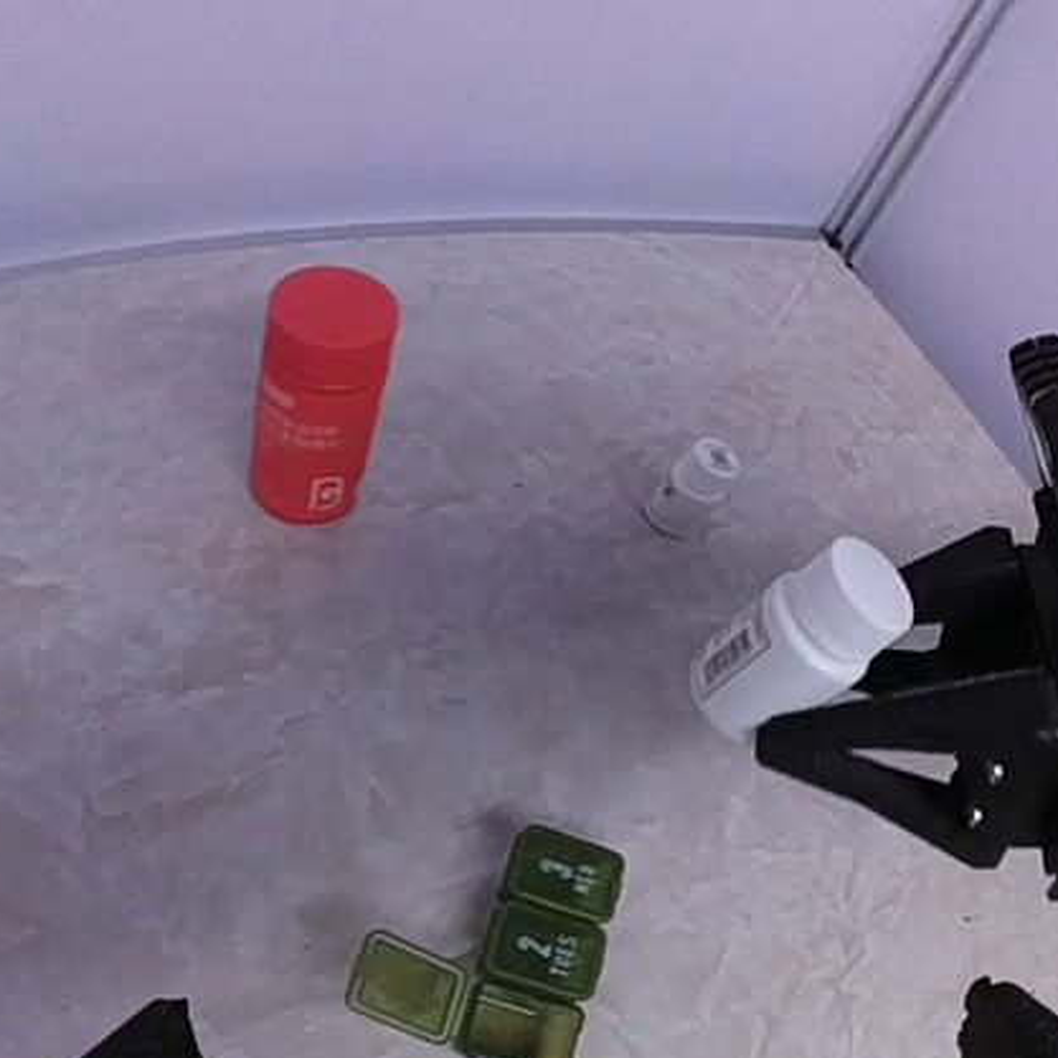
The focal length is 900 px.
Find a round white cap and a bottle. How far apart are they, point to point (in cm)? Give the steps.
Round white cap: pixel (848, 594), depth ≈ 21.0 cm
Bottle: pixel (803, 645), depth ≈ 21.6 cm
Gap in the image plane ≈ 1.6 cm
Depth gap = 21.6 − 21.0 = 0.6 cm
Straight-line distance = √(gap in the image plane² + depth gap²) = √(1.6² + 0.6²) = 1.7 cm
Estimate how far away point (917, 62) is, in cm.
62.3
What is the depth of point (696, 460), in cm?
42.5
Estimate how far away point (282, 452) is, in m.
0.351
